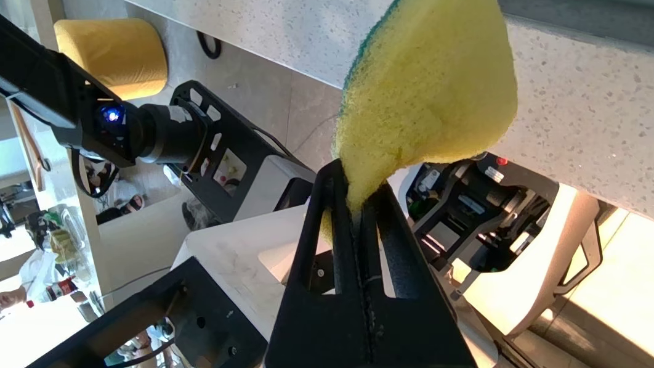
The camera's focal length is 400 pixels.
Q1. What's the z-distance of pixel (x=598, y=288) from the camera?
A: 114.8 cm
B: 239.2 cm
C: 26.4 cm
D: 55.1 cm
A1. A

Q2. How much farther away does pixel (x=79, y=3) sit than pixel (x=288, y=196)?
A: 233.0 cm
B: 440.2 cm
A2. A

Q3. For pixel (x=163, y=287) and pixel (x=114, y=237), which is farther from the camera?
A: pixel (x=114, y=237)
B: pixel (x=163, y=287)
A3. A

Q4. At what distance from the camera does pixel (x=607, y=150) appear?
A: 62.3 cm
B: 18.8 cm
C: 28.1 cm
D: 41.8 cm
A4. C

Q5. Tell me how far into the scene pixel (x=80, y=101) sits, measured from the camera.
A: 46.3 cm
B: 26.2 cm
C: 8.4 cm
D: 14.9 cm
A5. A

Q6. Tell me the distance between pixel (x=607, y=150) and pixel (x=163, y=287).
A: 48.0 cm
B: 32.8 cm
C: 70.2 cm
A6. B

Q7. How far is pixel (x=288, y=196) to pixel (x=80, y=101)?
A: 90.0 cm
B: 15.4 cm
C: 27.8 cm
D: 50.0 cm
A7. C

